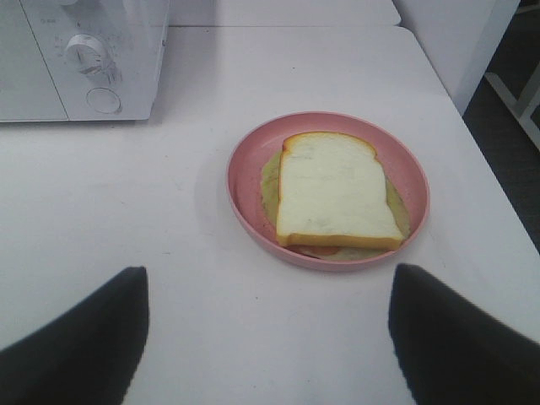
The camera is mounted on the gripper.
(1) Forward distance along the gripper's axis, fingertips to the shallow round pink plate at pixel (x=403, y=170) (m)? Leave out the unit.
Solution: 0.337
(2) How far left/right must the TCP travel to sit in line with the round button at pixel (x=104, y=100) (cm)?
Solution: left 17.9
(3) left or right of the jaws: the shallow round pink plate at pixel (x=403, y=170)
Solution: right
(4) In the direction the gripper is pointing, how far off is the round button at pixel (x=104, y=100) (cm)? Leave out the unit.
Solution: 38.5
